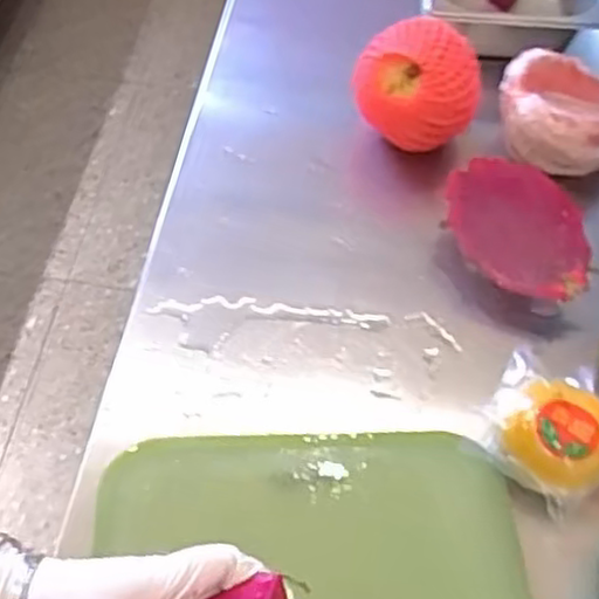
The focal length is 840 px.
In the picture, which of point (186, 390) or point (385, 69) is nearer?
point (186, 390)

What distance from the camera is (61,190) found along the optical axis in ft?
5.468

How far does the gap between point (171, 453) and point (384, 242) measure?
0.240 meters

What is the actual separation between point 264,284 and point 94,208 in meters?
1.085

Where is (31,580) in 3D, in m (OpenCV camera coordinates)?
(-0.125, 0.131, 0.390)

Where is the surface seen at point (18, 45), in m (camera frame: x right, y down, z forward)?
(-0.628, -0.569, 1.834)

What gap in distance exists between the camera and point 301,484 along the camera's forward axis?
56.8 centimetres

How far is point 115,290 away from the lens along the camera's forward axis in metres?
1.558

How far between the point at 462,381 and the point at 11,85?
1470 mm

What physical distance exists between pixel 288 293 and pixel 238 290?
1.53 inches

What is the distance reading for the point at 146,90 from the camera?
1.765 metres

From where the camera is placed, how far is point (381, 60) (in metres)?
0.667

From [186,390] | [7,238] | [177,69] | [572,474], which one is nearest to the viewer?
[572,474]

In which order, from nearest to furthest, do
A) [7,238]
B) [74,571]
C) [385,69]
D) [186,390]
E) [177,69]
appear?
[74,571] < [186,390] < [385,69] < [7,238] < [177,69]

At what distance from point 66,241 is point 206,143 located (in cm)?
95.3

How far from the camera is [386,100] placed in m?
0.660

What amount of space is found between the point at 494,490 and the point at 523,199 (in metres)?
0.223

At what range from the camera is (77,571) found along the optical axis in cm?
40.1

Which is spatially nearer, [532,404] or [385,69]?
[532,404]

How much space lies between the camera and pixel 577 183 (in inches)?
27.91

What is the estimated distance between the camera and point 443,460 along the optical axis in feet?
1.840

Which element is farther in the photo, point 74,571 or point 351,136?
point 351,136

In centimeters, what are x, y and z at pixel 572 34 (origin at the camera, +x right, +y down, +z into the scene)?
(23.8, -23.2, 73.4)
